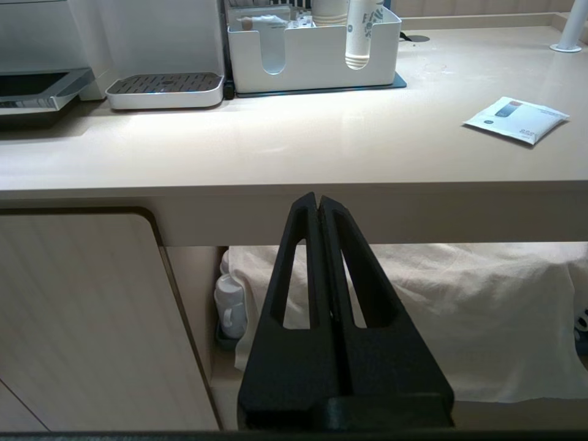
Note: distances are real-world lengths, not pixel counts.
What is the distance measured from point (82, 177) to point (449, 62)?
2.292ft

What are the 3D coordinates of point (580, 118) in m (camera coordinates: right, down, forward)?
(0.416, -0.148, 0.590)

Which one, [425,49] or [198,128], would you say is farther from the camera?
[425,49]

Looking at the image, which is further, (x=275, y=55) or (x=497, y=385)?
(x=497, y=385)

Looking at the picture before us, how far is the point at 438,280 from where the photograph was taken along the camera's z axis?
77.1cm

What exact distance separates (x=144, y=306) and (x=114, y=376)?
246 mm

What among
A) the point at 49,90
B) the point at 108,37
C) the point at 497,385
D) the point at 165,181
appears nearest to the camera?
the point at 165,181

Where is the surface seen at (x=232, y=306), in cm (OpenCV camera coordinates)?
(-12.2, 16.7, 77.4)

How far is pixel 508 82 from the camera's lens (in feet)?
2.32

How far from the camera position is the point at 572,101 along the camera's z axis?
2.080ft

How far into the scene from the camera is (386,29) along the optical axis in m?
0.64

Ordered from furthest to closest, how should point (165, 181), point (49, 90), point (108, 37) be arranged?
point (108, 37) → point (49, 90) → point (165, 181)

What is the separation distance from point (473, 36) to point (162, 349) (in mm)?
950

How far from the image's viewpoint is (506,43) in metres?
0.89

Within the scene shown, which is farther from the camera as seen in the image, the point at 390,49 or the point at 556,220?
the point at 390,49

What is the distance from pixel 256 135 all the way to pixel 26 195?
30.3cm

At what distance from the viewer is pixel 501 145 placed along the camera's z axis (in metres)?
0.53

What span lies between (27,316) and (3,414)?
426mm

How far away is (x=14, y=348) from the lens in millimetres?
692

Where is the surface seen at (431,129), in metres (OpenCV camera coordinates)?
(0.193, -0.128, 0.570)

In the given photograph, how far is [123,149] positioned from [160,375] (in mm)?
432

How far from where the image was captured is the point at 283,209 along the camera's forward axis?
0.49 metres

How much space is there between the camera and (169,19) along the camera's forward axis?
25.56 inches
